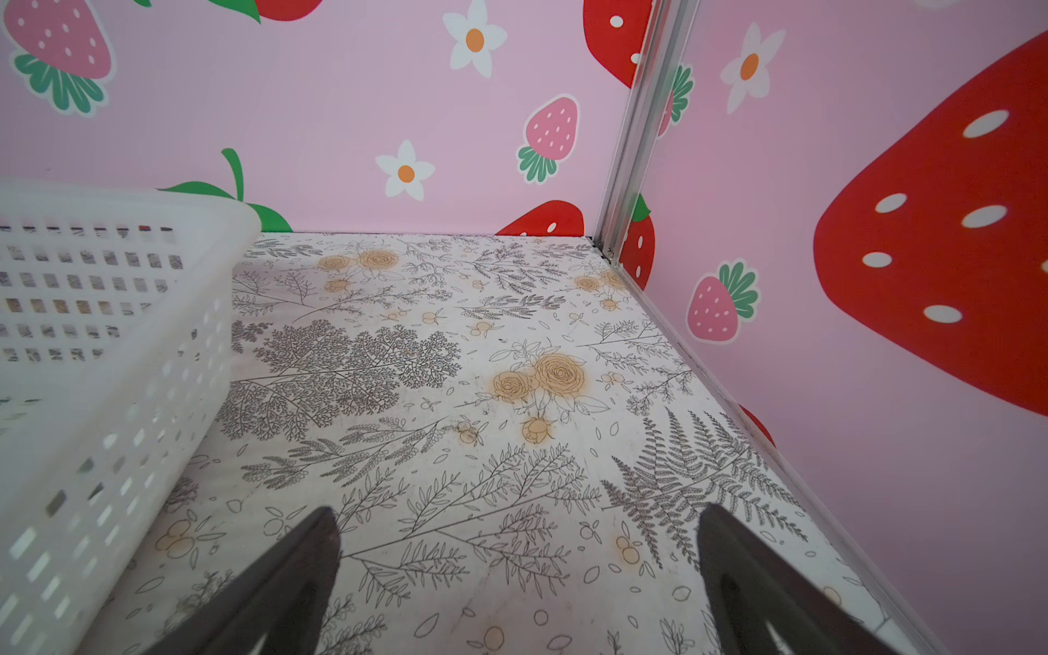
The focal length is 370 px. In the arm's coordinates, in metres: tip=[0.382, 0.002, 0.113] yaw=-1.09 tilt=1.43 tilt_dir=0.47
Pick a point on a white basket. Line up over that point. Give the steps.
White basket: at (114, 262)
Where the gripper would land: below the image
Gap right in the image ≈ -0.227 m
Gap up in the image ≈ 0.142 m
Image right, in the arm's axes = (cos(yaw), sin(yaw)) = (cos(-1.09), sin(-1.09)) = (0.462, -0.887)
Image up, in the arm's axes = (-sin(yaw), cos(yaw)) = (0.887, 0.462)
Move = gap right × image right + gap up × image up = -0.227 × (0.462, -0.887) + 0.142 × (0.887, 0.462) = (0.021, 0.267) m
Goal = tip + move = (0.382, 0.002) + (0.021, 0.267) = (0.403, 0.269) m
Length of the move = √(0.021² + 0.267²) = 0.268 m
Lined up before moving (within 0.02 m)? 0.268 ≥ 0.02, so no
